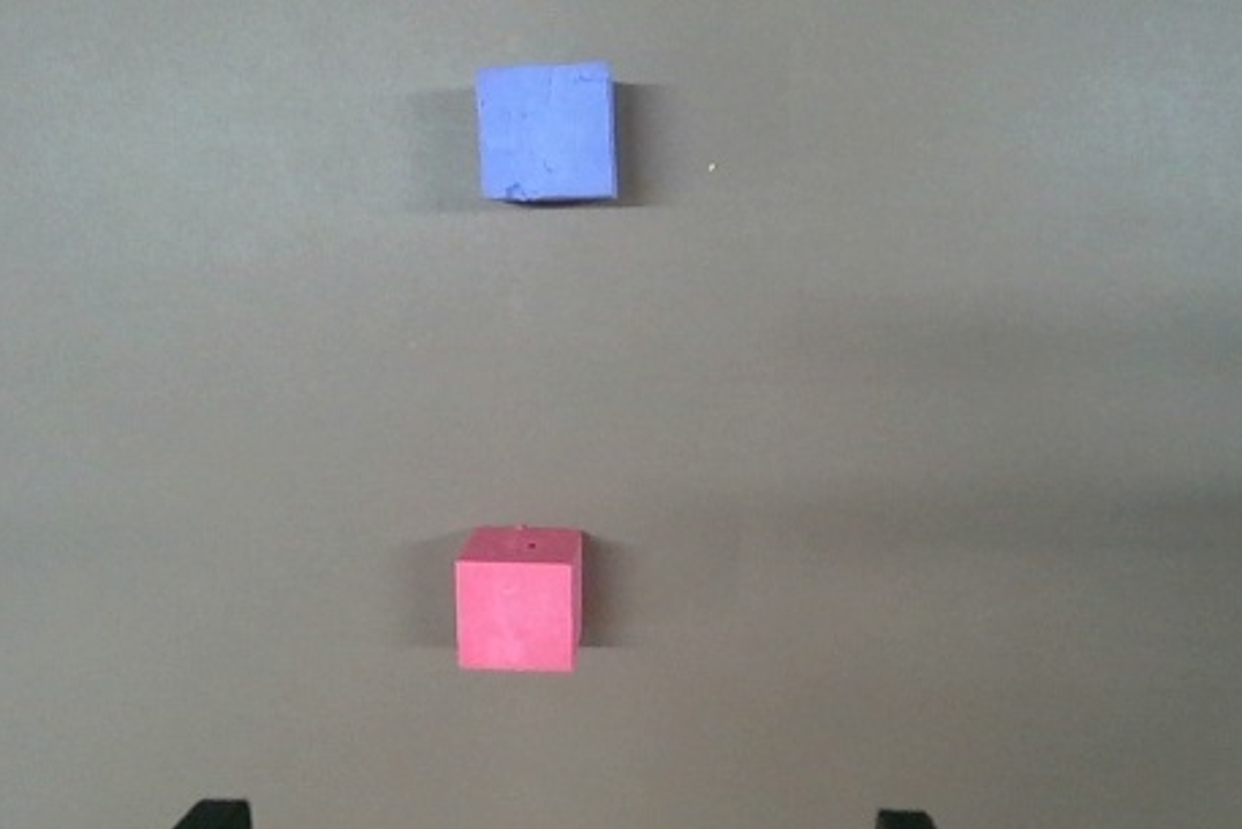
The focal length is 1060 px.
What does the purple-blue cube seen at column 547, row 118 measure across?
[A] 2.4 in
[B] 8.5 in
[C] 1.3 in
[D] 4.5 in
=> A
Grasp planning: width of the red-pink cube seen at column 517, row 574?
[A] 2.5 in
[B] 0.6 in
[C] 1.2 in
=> A
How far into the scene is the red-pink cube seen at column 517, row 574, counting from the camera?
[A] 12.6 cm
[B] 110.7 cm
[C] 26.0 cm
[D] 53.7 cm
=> D
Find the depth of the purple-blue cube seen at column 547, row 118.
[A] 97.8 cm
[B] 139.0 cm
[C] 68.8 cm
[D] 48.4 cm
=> D
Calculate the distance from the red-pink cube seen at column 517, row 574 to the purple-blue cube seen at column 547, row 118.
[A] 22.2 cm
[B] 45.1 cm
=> A
